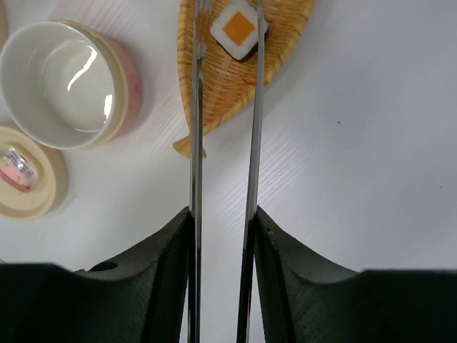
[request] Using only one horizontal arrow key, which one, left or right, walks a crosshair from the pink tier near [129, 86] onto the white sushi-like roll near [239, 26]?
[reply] right
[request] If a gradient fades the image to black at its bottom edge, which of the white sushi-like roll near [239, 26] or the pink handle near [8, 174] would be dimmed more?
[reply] the pink handle
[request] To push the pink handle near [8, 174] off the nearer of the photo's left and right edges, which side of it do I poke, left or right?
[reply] right
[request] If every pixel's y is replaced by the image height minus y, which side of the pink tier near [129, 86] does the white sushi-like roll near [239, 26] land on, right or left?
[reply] right
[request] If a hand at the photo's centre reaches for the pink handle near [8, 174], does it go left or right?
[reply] left
